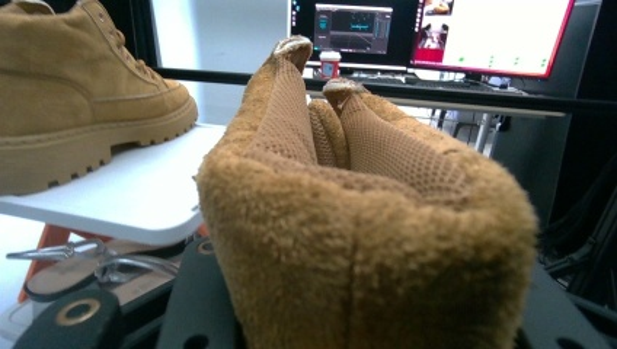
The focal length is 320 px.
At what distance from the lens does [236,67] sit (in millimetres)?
1661

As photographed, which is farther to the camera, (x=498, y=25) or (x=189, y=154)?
(x=498, y=25)

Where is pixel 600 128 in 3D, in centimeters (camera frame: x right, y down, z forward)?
(102.6, -15.9, 110.3)

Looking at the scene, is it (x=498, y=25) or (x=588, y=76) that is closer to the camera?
(x=588, y=76)

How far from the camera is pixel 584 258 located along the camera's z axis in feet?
3.471

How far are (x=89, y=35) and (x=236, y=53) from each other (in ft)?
4.799

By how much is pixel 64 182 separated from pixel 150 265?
105mm

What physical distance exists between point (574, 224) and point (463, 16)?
38.30 inches

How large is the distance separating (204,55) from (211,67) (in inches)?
2.63

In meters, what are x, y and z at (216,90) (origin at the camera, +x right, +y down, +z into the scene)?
(-0.503, -0.456, 1.730)

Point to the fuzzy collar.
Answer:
[364, 240]

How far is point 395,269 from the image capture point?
46 millimetres

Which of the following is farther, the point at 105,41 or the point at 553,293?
the point at 105,41

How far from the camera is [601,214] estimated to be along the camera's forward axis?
3.602 ft

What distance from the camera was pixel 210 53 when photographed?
5.400ft

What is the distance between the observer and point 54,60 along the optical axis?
0.822 ft

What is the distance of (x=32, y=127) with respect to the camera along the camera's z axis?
0.251 m

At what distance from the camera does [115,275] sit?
13.73 inches
